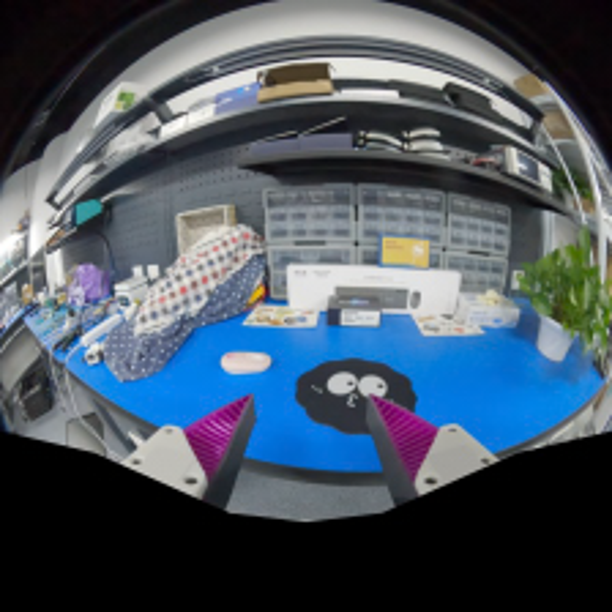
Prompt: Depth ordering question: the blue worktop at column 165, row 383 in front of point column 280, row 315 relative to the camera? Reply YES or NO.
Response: YES

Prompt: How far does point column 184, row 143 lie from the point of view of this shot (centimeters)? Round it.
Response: 76 cm

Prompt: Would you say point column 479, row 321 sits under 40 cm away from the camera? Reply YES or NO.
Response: NO

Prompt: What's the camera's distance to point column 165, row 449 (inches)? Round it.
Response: 3 in

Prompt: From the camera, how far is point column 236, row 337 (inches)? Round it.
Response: 24 in

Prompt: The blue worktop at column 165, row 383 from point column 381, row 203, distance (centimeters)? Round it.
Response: 74 cm

